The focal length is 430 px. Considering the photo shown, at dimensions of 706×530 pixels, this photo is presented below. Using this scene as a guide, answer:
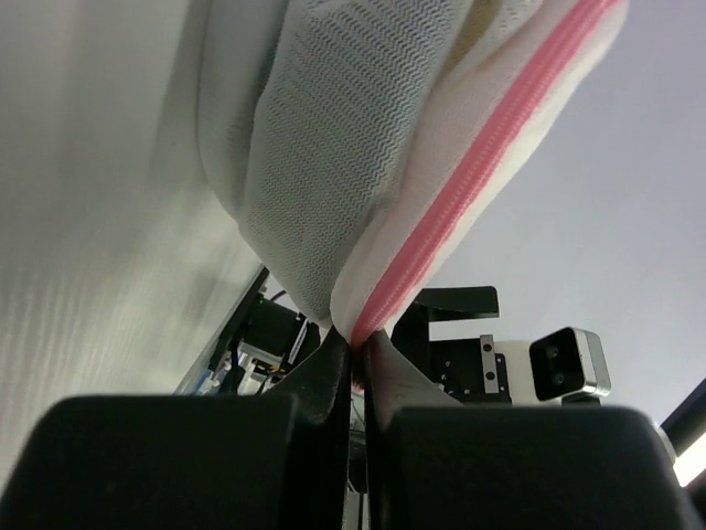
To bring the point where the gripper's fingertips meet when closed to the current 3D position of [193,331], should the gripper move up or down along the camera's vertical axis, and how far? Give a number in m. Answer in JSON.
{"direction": "down", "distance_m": 0.025}

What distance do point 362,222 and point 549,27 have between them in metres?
0.06

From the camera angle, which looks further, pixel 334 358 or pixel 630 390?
pixel 630 390

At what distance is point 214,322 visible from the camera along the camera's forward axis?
0.38 m

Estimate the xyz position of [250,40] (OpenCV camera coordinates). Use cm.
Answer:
(-2.7, -5.7, 10.9)

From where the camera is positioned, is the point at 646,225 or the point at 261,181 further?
the point at 646,225

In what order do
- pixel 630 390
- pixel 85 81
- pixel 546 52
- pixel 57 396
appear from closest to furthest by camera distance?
pixel 85 81
pixel 546 52
pixel 57 396
pixel 630 390

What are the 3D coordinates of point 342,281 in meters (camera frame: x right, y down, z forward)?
(-0.005, 0.004, 0.121)

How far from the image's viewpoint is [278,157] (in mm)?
119

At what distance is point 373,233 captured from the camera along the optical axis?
11.5 cm

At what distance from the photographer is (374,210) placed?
113mm

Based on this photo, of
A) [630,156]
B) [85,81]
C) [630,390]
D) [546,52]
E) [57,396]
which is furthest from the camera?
[630,390]

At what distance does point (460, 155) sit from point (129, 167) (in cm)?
7.6

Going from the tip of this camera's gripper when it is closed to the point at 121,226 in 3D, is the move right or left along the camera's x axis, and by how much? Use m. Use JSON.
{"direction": "left", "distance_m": 0.058}

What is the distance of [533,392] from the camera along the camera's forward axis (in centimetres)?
28.4

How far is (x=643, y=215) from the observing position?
78.6 cm

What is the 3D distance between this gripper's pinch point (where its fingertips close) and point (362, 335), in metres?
0.03

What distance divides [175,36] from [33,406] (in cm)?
9.4

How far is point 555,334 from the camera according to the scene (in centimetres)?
27.9

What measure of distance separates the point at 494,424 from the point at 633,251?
3.059 ft

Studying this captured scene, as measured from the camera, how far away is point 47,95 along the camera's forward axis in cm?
6.3

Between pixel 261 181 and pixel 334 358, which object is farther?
pixel 261 181

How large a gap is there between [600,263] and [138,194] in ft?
2.90

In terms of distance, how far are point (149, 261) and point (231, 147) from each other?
0.156 ft

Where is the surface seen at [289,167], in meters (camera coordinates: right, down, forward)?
(-0.019, -0.027, 0.119)

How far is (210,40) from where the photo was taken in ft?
0.35

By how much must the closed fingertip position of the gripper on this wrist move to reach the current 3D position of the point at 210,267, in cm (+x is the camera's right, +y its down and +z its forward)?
(-8.3, -1.8, 9.6)
